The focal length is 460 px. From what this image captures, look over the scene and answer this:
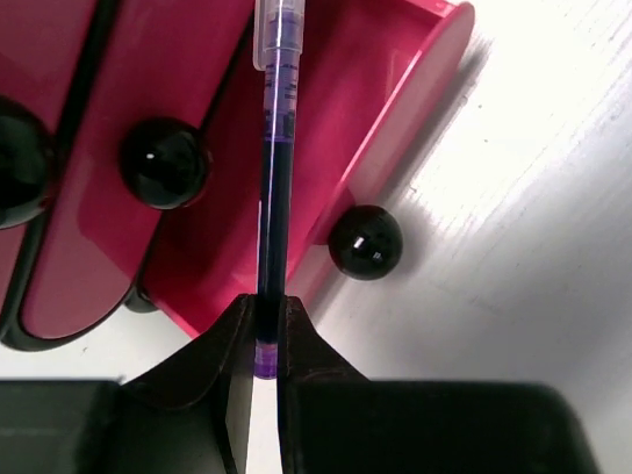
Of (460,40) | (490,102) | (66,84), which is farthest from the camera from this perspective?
(490,102)

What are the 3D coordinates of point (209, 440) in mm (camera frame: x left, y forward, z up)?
(13, 53, -24)

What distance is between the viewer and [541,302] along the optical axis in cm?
19.4

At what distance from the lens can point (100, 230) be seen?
159 mm

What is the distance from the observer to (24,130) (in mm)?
96

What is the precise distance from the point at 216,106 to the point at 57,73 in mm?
70

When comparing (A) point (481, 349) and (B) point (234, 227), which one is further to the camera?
(B) point (234, 227)

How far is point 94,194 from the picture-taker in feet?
0.478

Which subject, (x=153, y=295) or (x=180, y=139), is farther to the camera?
(x=153, y=295)

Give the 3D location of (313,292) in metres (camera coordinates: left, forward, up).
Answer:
(0.002, 0.219, -0.027)

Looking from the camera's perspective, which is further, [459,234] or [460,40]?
[459,234]

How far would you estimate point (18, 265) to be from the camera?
137 mm

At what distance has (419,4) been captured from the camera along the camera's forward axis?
155mm

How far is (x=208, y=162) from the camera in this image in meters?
0.151

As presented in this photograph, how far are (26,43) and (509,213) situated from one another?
0.177 metres

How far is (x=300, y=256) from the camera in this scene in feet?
0.567

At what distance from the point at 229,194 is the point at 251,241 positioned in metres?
0.026

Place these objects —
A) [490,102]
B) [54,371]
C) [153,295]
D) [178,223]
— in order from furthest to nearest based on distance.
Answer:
1. [54,371]
2. [178,223]
3. [153,295]
4. [490,102]

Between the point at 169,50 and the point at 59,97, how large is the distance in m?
0.037

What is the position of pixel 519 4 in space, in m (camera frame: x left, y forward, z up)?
(-0.079, 0.185, 0.090)

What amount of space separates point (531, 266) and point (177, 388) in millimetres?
166

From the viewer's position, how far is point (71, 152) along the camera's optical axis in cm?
12.9
